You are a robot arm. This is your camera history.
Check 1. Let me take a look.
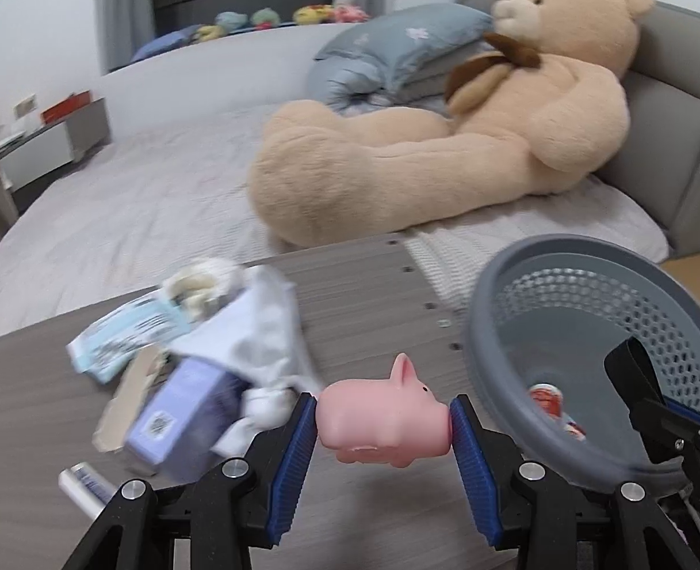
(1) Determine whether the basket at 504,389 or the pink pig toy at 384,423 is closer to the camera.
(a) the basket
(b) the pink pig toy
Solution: (b)
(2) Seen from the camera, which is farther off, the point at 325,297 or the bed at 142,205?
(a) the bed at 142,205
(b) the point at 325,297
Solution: (a)
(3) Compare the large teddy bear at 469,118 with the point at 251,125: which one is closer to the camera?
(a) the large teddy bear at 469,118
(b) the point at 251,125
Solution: (a)
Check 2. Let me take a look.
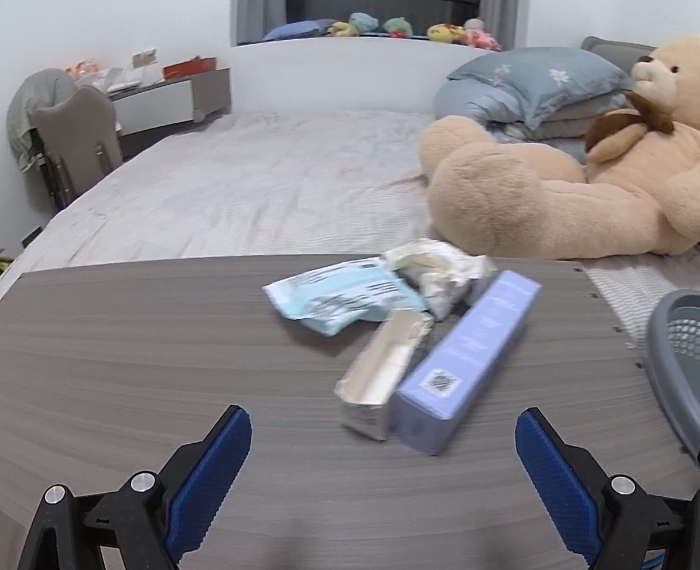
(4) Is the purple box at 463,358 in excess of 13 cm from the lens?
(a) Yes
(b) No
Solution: (a)
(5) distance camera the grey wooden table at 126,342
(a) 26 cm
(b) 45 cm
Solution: (a)
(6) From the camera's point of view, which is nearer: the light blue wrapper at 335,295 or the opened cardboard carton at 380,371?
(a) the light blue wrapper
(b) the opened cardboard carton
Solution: (b)
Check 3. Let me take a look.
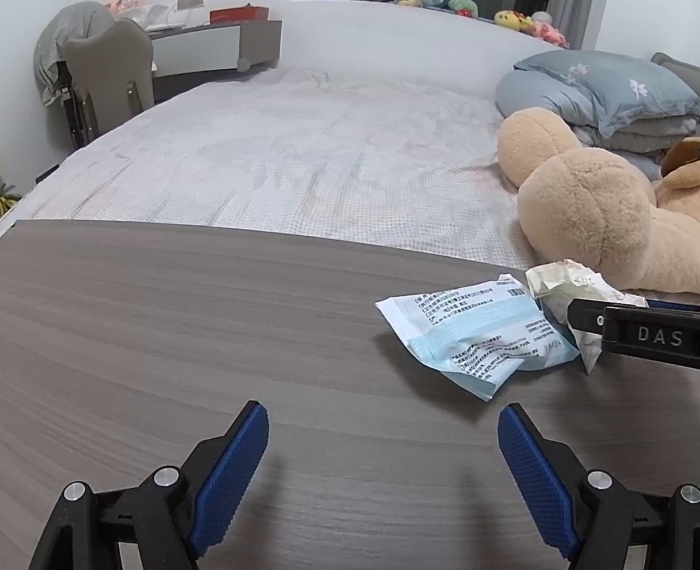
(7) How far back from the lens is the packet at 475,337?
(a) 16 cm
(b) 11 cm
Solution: (a)
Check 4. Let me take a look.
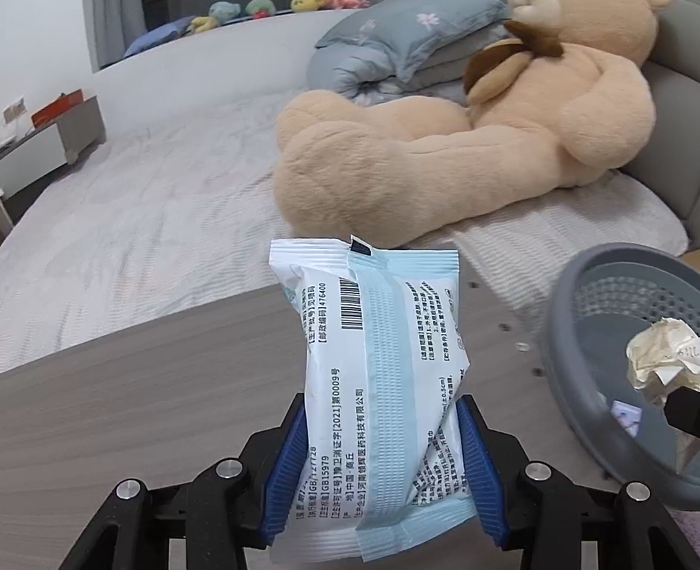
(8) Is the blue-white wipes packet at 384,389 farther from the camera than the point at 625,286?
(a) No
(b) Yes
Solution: (a)
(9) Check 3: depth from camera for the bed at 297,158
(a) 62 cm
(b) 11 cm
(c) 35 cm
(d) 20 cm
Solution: (a)
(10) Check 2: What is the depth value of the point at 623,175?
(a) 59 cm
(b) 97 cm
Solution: (a)
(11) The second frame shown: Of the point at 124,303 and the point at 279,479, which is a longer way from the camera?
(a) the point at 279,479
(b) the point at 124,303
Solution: (b)
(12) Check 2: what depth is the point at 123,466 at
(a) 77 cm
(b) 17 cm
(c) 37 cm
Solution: (b)
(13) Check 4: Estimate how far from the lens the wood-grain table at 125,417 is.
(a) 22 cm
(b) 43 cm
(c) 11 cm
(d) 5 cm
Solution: (a)
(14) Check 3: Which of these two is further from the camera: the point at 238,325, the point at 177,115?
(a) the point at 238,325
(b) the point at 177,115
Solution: (b)
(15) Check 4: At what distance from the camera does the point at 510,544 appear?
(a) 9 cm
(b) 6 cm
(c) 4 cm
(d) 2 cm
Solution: (b)
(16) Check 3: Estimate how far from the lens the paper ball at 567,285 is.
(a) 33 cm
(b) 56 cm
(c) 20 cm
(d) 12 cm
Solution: (c)
